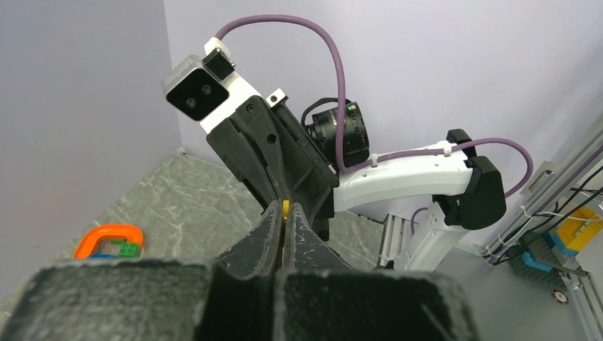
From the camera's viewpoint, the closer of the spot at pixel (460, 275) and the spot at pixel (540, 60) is the spot at pixel (540, 60).
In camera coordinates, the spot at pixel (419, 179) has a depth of 38.9 centimeters.
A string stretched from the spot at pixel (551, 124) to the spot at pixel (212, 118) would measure 72.2 centimeters.
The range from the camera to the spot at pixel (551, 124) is 64.9 centimeters.
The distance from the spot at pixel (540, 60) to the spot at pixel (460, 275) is 53.9 centimeters.
